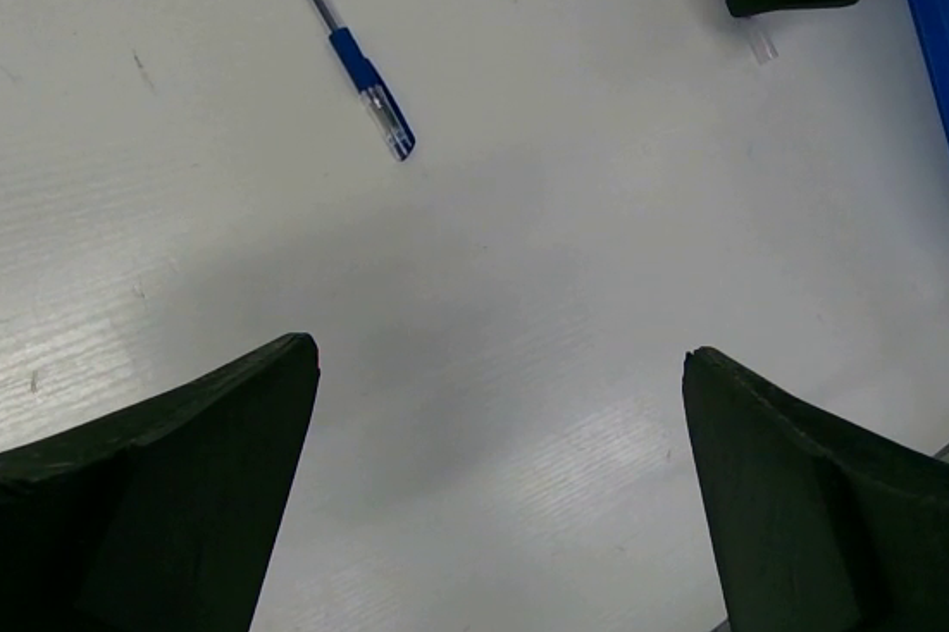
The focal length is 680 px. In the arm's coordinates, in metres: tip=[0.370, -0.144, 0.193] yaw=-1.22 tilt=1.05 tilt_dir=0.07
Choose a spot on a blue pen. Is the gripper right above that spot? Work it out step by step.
Blue pen: pixel (372, 88)
Where the gripper would land: (341, 352)
Offset right in the image: about 0.008 m
Offset up in the image: about 0.124 m
Image right, in the arm's axes = (cos(yaw), sin(yaw)) = (cos(-1.22), sin(-1.22)) = (0.344, -0.939)
Image up, in the arm's axes = (-sin(yaw), cos(yaw)) = (0.939, 0.344)
Move = offset right * image right + offset up * image up = 0.008 * (0.344, -0.939) + 0.124 * (0.939, 0.344) = (0.119, 0.035) m
Target = tip + move = (0.370, -0.144) + (0.119, 0.035) = (0.489, -0.109) m
Distance to move = sqrt(0.119^2 + 0.035^2) = 0.124 m
Lined up (within 0.02 m)? 0.124 >= 0.02, so no
